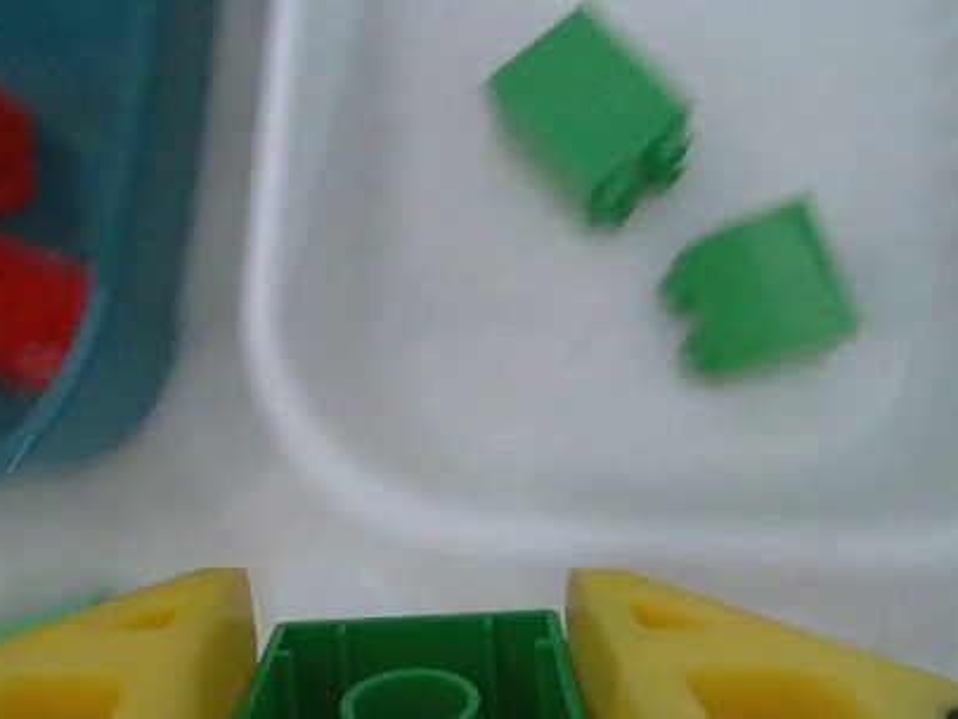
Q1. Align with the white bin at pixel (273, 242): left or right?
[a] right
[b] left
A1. b

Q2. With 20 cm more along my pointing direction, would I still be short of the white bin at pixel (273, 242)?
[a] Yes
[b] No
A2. b

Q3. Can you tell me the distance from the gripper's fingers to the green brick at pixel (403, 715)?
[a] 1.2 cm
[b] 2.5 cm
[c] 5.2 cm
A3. a

